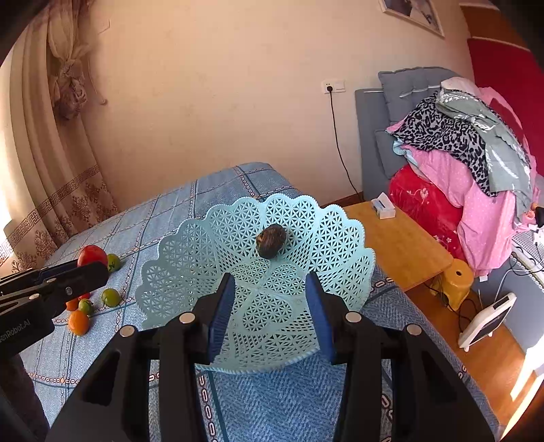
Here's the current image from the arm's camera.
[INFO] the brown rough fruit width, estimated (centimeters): 2.7
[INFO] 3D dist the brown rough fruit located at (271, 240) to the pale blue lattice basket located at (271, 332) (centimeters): 9.7
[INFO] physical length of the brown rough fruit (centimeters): 3.9
